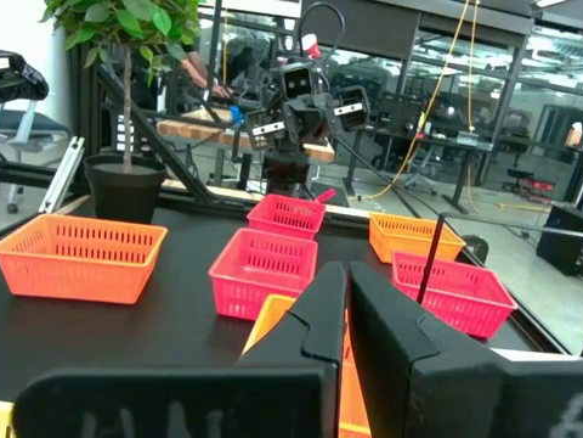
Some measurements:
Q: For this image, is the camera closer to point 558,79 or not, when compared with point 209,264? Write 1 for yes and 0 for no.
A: 0
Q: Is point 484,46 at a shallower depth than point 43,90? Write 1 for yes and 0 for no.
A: 0
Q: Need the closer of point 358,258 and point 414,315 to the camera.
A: Point 414,315.
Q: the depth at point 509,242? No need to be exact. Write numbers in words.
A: Three hundred fifty-one centimetres.
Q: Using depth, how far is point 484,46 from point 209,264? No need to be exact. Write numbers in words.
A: Four hundred forty-one centimetres.
